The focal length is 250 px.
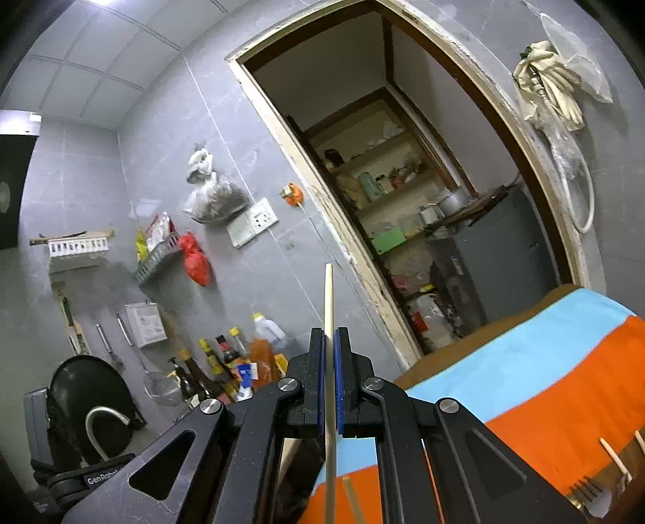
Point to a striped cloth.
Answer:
(544, 371)

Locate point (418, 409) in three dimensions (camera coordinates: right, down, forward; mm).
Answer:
(31, 45, 67)

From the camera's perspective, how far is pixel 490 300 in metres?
0.94

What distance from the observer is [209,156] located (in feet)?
2.22

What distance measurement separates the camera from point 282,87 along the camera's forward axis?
1380 mm

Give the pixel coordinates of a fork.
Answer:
[587,494]

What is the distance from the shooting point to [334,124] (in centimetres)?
182.5

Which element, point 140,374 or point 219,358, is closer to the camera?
point 140,374

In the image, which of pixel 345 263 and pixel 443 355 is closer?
pixel 443 355

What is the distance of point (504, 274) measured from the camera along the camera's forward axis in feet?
2.98

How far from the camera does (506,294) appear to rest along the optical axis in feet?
3.01

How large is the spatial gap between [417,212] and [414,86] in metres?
1.01

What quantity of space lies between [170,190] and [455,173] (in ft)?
6.01

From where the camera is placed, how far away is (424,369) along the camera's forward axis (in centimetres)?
41.7

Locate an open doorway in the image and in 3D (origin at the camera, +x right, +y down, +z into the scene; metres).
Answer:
(403, 201), at (0.653, -0.579, 1.913)

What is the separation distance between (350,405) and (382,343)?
68.6 centimetres

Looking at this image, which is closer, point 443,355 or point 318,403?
point 318,403

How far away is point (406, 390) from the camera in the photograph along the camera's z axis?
38.8 cm

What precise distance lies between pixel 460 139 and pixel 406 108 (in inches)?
25.52

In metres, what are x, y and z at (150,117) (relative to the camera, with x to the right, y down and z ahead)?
(-0.853, -0.759, 0.809)

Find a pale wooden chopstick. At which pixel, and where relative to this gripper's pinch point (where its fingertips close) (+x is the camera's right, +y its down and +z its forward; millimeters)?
(329,298), offset (2, -21, 15)
